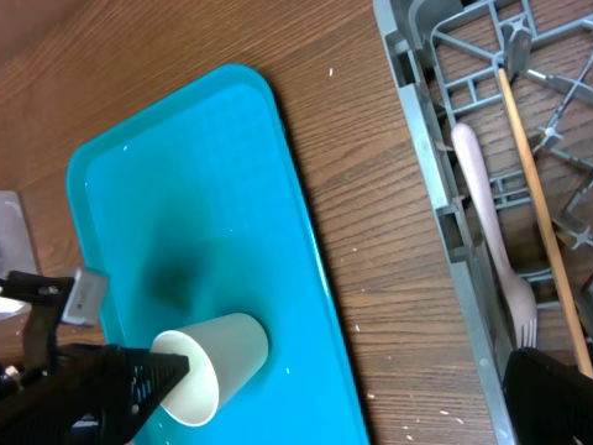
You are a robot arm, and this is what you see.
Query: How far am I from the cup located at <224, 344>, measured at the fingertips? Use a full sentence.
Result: The separation between the fingertips and the cup located at <224, 344> measures 24.8 cm.
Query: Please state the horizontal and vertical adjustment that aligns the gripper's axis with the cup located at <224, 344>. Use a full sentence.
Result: In the gripper's own frame, pointing the fingers straight at the cup located at <224, 344> calls for a shift of 7.6 cm to the left and 15.3 cm down.
